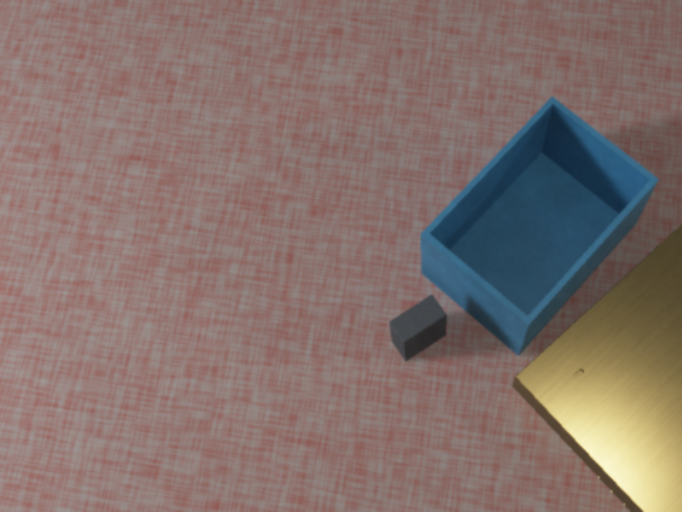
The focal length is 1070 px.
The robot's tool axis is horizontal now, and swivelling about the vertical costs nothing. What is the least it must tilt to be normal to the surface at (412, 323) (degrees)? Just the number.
90

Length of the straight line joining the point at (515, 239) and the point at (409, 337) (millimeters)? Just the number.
149

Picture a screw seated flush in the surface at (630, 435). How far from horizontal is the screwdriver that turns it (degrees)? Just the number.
90

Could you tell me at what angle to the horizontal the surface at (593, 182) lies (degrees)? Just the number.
89

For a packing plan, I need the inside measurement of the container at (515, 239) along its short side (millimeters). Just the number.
100

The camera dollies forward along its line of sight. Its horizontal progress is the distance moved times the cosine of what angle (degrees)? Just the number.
70

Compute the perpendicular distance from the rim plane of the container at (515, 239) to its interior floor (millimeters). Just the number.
95

